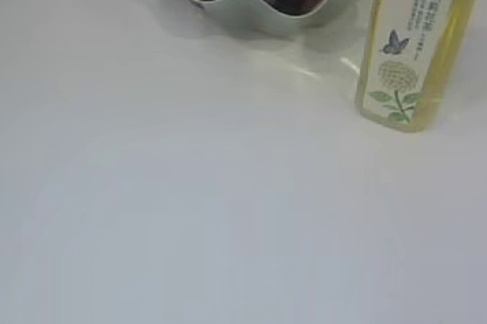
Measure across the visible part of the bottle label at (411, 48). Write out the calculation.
Physical size ~ 3.8 cm
Edges: (373, 41), (433, 53)
Apparent size = sqrt((433 - 373)**2 + (53 - 41)**2) = 61 px
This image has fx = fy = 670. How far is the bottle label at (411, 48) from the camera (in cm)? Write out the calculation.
Distance from the camera = focal length * physical size / apparent size = 670 * 3.8 / 61 = 41.7 cm
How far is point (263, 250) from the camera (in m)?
0.40
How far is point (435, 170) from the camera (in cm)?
44.4
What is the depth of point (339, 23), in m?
0.52
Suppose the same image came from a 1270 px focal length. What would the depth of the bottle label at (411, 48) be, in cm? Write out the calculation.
Distance from the camera = focal length * physical size / apparent size = 1270 * 3.8 / 61 = 79.1 cm
